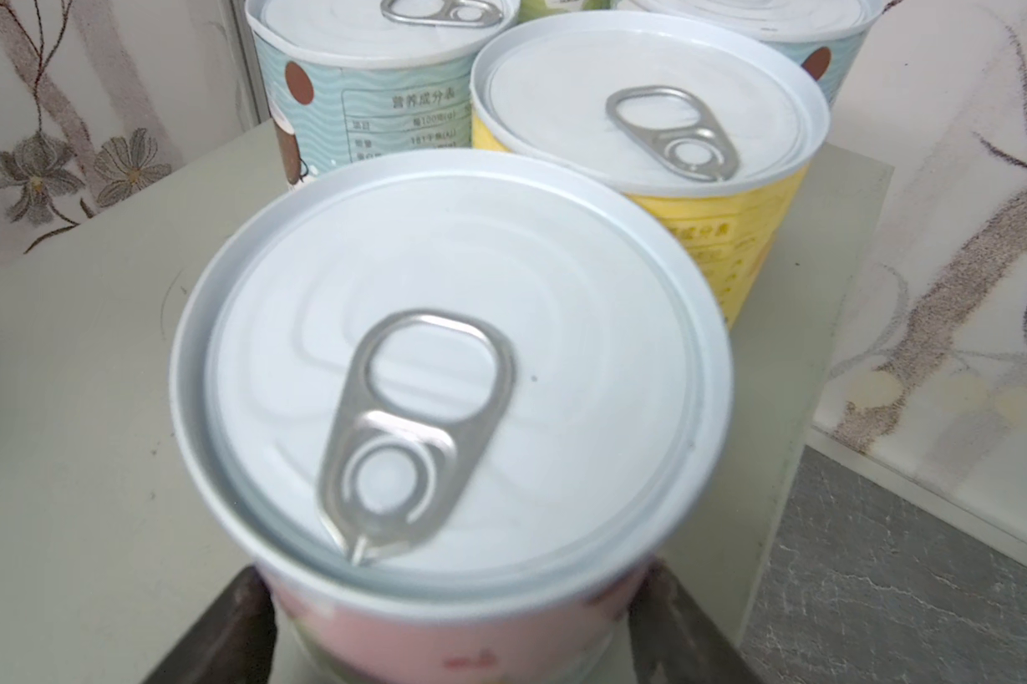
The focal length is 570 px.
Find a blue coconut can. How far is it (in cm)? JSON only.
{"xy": [374, 25], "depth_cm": 15.2}
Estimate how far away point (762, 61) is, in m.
0.13
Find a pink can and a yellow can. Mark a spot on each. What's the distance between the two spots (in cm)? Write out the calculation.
Pink can: at (453, 369), depth ≈ 7.6 cm
Yellow can: at (653, 101), depth ≈ 12.6 cm
Difference across the image ≈ 6.5 cm
Depth difference = 12.6 - 7.6 = 5.0 cm
Straight-line distance = sqrt(difference across the image^2 + depth difference^2) = sqrt(6.5^2 + 5.0^2) = 8.2 cm
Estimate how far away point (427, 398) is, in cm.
7.4
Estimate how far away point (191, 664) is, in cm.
7.0
